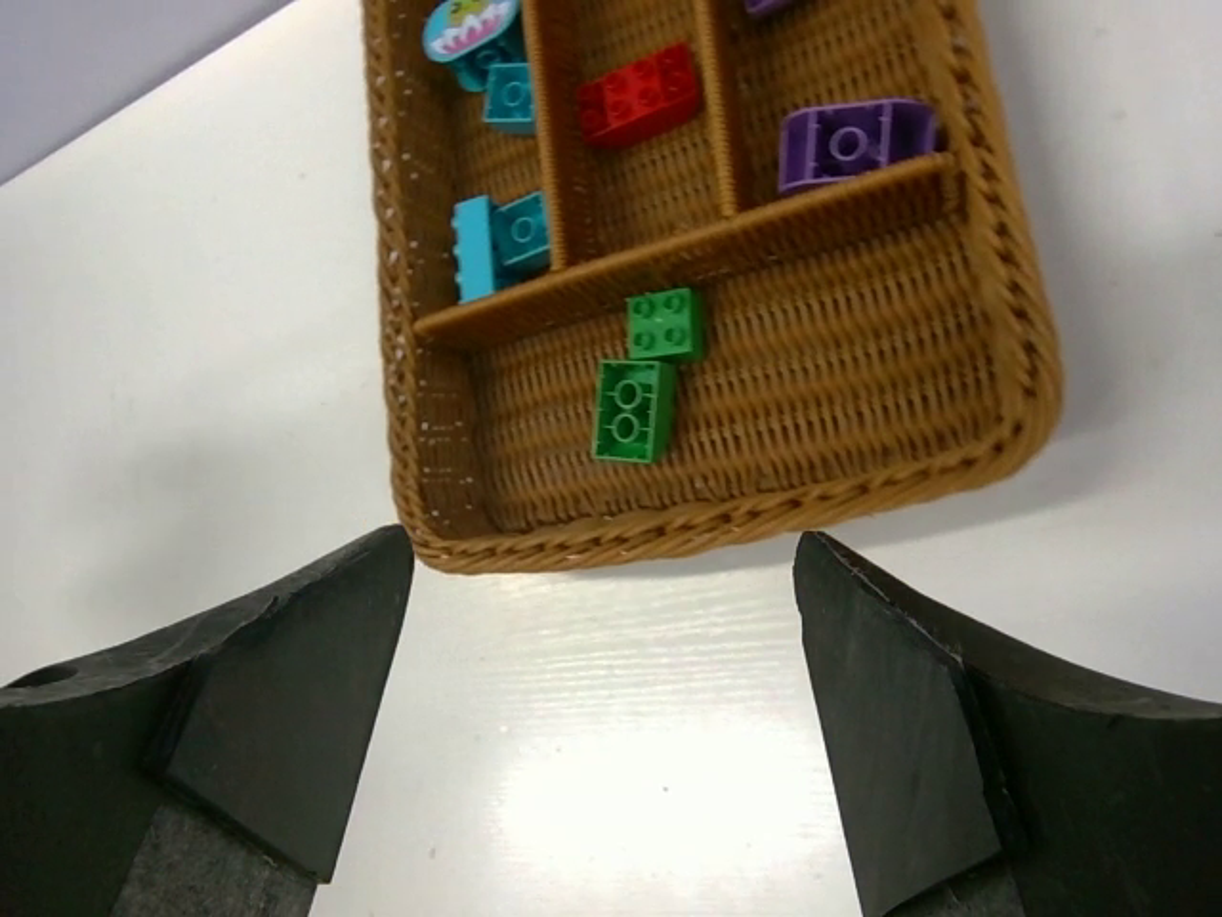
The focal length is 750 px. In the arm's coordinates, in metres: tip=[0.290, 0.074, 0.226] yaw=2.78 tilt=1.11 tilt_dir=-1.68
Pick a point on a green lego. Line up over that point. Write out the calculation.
Green lego: at (634, 405)
Spot straight below the gripper: (833, 569)
Error right in the picture: about -0.082 m
Error up in the picture: about 0.077 m
Picture right, in the arm's axes = (cos(yaw), sin(yaw)) = (cos(2.78), sin(2.78)) = (-0.935, 0.354)
Picture up, in the arm's axes = (-sin(yaw), cos(yaw)) = (-0.354, -0.935)
Move = error right * picture right + error up * picture up = -0.082 * (-0.935, 0.354) + 0.077 * (-0.354, -0.935) = (0.049, -0.101) m
New position = tip + move = (0.290, 0.074) + (0.049, -0.101) = (0.339, -0.027) m
Length of the move = sqrt(0.049^2 + (-0.101)^2) = 0.112 m
Lined up to begin with (within 0.02 m)? 0.112 >= 0.02, so no
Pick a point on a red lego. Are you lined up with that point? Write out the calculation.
Red lego: at (646, 96)
Spot straight below the gripper: (833, 569)
Error right in the picture: about -0.075 m
Error up in the picture: about 0.235 m
Picture right, in the arm's axes = (cos(yaw), sin(yaw)) = (cos(2.78), sin(2.78)) = (-0.935, 0.354)
Picture up, in the arm's axes = (-sin(yaw), cos(yaw)) = (-0.354, -0.935)
Move = error right * picture right + error up * picture up = -0.075 * (-0.935, 0.354) + 0.235 * (-0.354, -0.935) = (-0.013, -0.246) m
New position = tip + move = (0.290, 0.074) + (-0.013, -0.246) = (0.277, -0.172) m
Length of the move = sqrt((-0.013)^2 + (-0.246)^2) = 0.246 m
Lined up (within 0.02 m)? 0.246 >= 0.02, so no
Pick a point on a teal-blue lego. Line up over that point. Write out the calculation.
Teal-blue lego: at (510, 96)
Spot straight below the gripper: (833, 569)
Error right in the picture: about -0.155 m
Error up in the picture: about 0.258 m
Picture right, in the arm's axes = (cos(yaw), sin(yaw)) = (cos(2.78), sin(2.78)) = (-0.935, 0.354)
Picture up, in the arm's axes = (-sin(yaw), cos(yaw)) = (-0.354, -0.935)
Move = error right * picture right + error up * picture up = -0.155 * (-0.935, 0.354) + 0.258 * (-0.354, -0.935) = (0.054, -0.296) m
New position = tip + move = (0.290, 0.074) + (0.054, -0.296) = (0.344, -0.222) m
Length of the move = sqrt(0.054^2 + (-0.296)^2) = 0.301 m
Lined up to begin with (within 0.02 m)? 0.301 >= 0.02, so no
